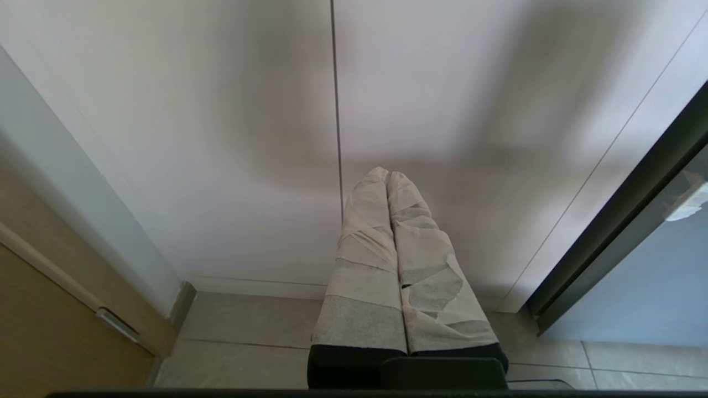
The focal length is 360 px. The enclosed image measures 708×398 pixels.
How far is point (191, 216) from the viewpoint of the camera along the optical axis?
80.3 centimetres

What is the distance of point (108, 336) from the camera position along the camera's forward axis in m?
0.789

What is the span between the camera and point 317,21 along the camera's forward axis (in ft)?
1.487

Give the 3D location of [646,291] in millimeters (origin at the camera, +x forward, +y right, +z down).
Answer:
(805, 661, 195)

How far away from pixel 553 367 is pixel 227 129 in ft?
3.558

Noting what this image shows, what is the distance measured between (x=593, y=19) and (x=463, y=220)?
422mm

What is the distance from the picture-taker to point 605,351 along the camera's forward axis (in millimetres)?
1055

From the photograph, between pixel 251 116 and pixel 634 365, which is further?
pixel 634 365

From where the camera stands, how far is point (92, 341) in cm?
74.0

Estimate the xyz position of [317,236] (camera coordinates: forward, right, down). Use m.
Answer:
(0.843, -0.087, 0.074)

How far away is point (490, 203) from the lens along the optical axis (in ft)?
2.327

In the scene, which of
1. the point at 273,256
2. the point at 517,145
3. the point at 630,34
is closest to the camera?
the point at 630,34

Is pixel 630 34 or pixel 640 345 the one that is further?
pixel 640 345

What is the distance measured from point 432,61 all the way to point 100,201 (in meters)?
0.669

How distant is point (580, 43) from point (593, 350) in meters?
0.972

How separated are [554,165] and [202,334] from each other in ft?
3.487

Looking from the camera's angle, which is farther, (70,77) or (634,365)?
(634,365)

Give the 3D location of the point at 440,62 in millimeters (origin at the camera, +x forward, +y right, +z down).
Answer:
(488, 117, -194)

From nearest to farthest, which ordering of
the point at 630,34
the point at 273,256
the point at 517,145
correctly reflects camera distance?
the point at 630,34 → the point at 517,145 → the point at 273,256

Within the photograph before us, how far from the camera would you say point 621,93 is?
1.668 feet

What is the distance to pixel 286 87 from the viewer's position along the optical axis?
53.1 centimetres

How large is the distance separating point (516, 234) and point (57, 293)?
0.907m

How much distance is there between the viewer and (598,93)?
510mm
